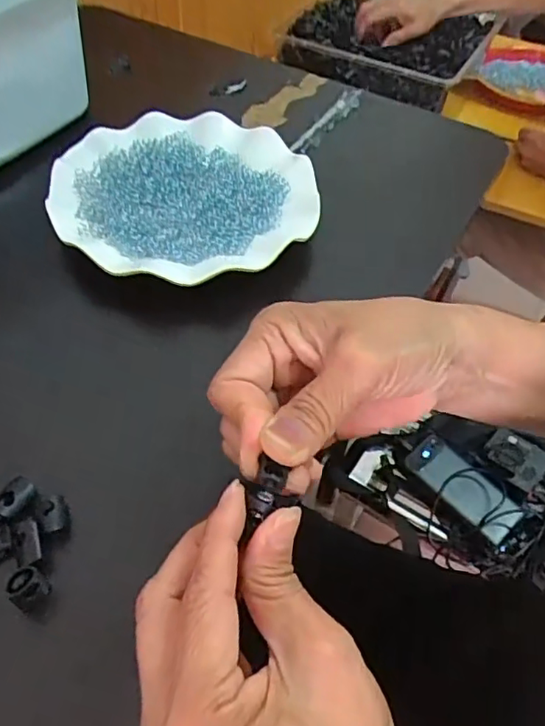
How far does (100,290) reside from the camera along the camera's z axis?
0.391 metres

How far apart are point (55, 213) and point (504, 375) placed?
29.4cm

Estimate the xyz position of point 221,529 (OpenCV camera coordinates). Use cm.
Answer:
(-1.9, 6.0, 21.1)

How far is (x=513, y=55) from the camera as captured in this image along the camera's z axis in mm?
1056

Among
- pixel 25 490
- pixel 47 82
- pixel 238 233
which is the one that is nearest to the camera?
pixel 25 490

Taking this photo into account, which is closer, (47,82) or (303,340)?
(303,340)

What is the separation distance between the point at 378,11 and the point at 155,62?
0.456m

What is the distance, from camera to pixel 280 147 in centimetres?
44.3

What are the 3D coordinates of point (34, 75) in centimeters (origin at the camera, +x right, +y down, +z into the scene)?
(-20.6, -24.9, 50.2)

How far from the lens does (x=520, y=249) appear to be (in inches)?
35.72

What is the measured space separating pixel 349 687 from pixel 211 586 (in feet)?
0.185

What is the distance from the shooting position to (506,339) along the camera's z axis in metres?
0.281

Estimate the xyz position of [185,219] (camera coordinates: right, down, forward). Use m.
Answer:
(-0.060, -0.099, 0.399)

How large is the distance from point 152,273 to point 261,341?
0.128 meters

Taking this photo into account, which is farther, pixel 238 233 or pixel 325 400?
pixel 238 233

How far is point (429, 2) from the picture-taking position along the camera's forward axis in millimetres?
848

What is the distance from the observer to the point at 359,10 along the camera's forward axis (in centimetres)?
86.2

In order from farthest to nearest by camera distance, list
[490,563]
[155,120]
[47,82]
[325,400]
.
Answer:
[490,563], [47,82], [155,120], [325,400]

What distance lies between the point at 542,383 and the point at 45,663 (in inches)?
11.07

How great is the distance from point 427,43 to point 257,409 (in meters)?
0.803

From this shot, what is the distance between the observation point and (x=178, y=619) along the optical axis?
0.205 metres

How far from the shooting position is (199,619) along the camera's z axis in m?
0.189

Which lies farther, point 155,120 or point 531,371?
point 155,120
